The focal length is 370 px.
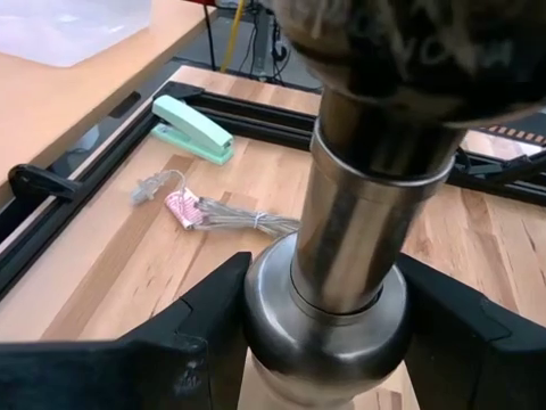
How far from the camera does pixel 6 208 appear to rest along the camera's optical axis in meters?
0.336

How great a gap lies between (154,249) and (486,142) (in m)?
0.475

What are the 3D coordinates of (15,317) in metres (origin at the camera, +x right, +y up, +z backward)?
(-0.191, -0.083, -0.281)

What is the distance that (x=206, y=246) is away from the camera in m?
0.351

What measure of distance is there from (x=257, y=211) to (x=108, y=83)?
10.12 inches

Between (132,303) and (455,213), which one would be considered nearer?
(132,303)

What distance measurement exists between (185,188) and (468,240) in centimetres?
31.7

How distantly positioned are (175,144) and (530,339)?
0.430m

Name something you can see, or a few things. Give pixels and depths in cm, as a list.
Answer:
- green stapler (193,123): 43.4 cm
- rounded collar (321,325): 7.9 cm

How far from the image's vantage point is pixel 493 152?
0.504m

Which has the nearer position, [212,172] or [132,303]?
[132,303]

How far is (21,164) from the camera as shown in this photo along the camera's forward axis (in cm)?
33.9

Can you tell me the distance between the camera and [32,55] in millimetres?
490

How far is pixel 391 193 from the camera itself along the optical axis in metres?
0.054

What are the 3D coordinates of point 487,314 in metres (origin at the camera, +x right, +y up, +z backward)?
(0.041, -0.021, -0.067)

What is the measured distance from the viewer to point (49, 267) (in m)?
0.312

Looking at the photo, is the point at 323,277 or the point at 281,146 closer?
the point at 323,277

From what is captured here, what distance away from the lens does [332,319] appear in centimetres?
7.8
